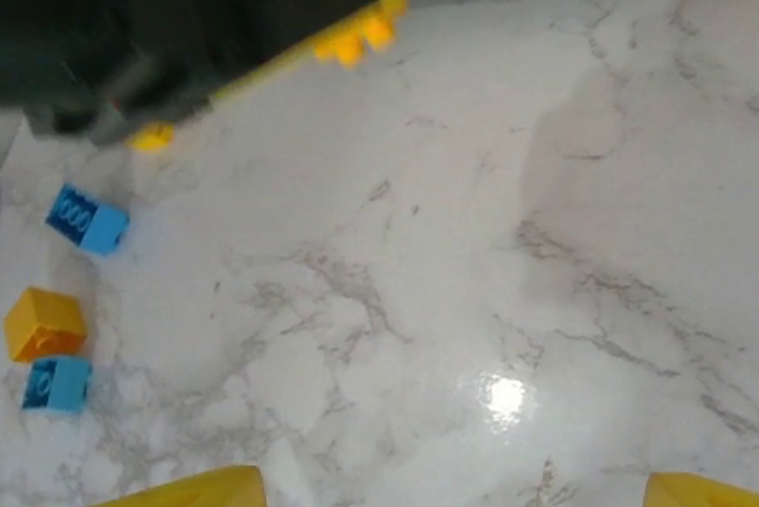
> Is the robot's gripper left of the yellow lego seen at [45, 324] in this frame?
no
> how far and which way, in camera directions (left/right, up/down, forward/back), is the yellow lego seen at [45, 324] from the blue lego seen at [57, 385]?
1.8 centimetres left, 3.3 centimetres up, 1.8 centimetres forward
